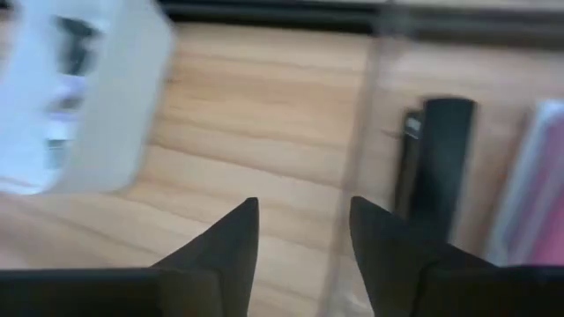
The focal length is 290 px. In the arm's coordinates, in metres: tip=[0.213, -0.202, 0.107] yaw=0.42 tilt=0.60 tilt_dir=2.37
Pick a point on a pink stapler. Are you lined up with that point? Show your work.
Pink stapler: pixel (538, 177)
Where the gripper would land if lowered straight down: (331, 212)
Offset right in the image: about 0.125 m
Offset up in the image: about 0.020 m
Image right, in the arm's axes = (cos(yaw), sin(yaw)) = (cos(0.42), sin(0.42)) = (0.913, 0.408)
Image up, in the arm's axes = (-sin(yaw), cos(yaw)) = (-0.408, 0.913)
Move = offset right * image right + offset up * image up = 0.125 * (0.913, 0.408) + 0.020 * (-0.408, 0.913) = (0.106, 0.069) m
New position = tip + move = (0.213, -0.202) + (0.106, 0.069) = (0.319, -0.133) m
Distance to move = sqrt(0.106^2 + 0.069^2) = 0.126 m
Lined up (within 0.02 m)? 0.126 >= 0.02, so no
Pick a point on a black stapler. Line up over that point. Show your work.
Black stapler: pixel (441, 158)
Where the gripper would land if lowered straight down: (331, 212)
Offset right in the image: about 0.068 m
Offset up in the image: about 0.030 m
Image right, in the arm's axes = (cos(yaw), sin(yaw)) = (cos(0.42), sin(0.42)) = (0.913, 0.408)
Image up, in the arm's axes = (-sin(yaw), cos(yaw)) = (-0.408, 0.913)
Move = offset right * image right + offset up * image up = 0.068 * (0.913, 0.408) + 0.030 * (-0.408, 0.913) = (0.050, 0.055) m
New position = tip + move = (0.213, -0.202) + (0.050, 0.055) = (0.263, -0.147) m
Distance to move = sqrt(0.050^2 + 0.055^2) = 0.074 m
Lined up before moving (within 0.02 m)? 0.074 >= 0.02, so no
